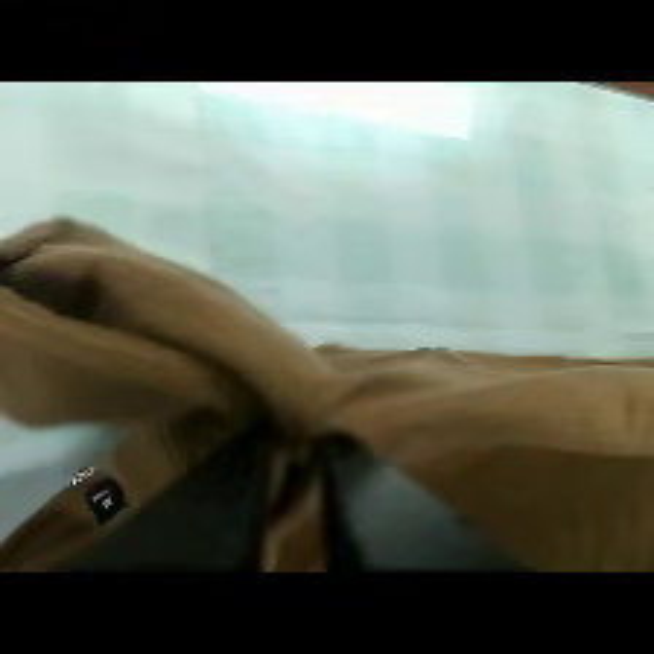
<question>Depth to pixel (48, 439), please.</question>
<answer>It's 297 mm away.</answer>
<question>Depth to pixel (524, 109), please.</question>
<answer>It's 503 mm away.</answer>
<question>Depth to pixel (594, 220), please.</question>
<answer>It's 515 mm away.</answer>
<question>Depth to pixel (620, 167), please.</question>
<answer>It's 544 mm away.</answer>
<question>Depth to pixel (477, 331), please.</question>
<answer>It's 435 mm away.</answer>
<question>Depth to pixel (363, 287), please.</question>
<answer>It's 401 mm away.</answer>
